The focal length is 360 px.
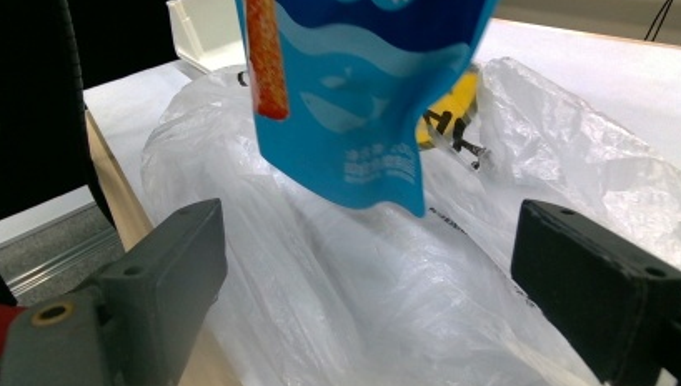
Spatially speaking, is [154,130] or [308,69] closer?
[308,69]

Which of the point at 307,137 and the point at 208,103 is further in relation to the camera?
the point at 208,103

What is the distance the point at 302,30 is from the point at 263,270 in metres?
0.136

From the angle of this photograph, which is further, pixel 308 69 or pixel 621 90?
pixel 621 90

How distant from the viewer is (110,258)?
122.9cm

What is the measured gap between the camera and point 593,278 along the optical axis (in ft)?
0.251

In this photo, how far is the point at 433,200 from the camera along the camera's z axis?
0.773 feet

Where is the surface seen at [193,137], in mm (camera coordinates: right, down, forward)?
(-144, -55, 352)

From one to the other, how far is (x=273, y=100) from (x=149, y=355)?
132 millimetres

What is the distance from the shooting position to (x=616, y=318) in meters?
0.072

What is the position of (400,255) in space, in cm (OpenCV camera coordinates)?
(3.6, 3.7, 21.5)

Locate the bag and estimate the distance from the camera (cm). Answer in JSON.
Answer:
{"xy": [333, 287], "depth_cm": 20.4}

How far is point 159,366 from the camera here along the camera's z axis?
64mm

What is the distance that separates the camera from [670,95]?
311 mm

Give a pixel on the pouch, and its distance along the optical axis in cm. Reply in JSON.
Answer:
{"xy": [362, 102], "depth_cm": 14.9}

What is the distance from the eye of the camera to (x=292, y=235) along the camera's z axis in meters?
0.236

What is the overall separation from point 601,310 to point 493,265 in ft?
0.426

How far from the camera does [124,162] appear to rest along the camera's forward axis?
0.341m

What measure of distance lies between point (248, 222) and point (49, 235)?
1.536m
